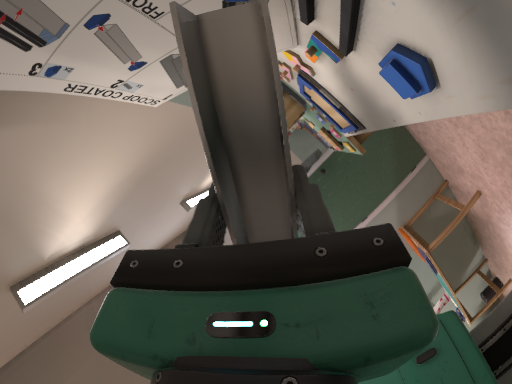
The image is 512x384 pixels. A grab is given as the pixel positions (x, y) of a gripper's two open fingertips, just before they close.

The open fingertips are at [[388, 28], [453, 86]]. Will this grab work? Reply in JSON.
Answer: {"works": false, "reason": "slips"}

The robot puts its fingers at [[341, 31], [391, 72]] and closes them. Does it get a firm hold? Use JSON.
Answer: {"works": false, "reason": "finger_hits_object"}

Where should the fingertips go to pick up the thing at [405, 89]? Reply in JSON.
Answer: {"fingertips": [[380, 42], [435, 99]]}

